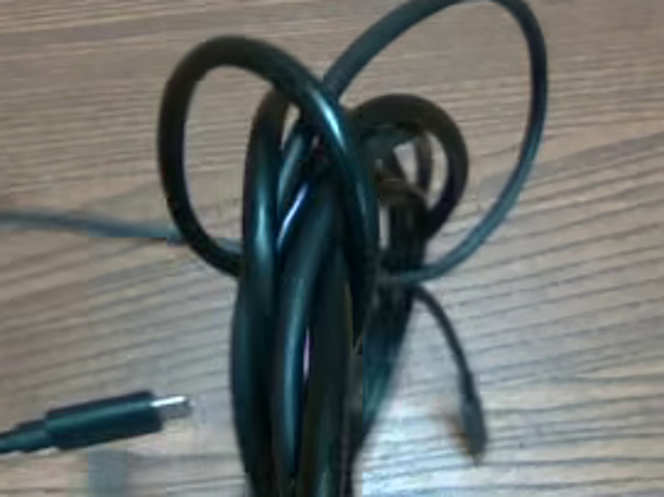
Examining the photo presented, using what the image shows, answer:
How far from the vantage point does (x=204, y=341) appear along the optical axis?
1.128ft

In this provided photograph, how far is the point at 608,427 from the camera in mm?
335

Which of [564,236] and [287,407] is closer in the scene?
[287,407]

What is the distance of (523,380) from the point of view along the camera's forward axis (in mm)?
342

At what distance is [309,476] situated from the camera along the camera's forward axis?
0.281 feet

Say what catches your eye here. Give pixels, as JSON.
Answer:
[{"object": "cables", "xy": [302, 336]}]

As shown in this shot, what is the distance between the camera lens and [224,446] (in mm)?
326

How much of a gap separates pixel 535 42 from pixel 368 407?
0.21m

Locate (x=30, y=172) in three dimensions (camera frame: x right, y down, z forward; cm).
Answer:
(-14.1, -3.5, 37.4)

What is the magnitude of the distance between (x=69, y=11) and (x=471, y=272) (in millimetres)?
243

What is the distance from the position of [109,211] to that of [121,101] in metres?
0.06

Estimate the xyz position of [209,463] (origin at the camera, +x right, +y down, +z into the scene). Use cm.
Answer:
(-5.0, 8.9, 32.3)

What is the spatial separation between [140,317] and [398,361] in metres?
0.11

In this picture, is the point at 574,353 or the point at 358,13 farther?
the point at 358,13

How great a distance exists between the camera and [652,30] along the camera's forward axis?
421 mm

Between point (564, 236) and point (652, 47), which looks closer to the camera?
point (564, 236)

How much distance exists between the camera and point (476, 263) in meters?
0.36

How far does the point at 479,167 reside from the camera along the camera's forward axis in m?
0.38
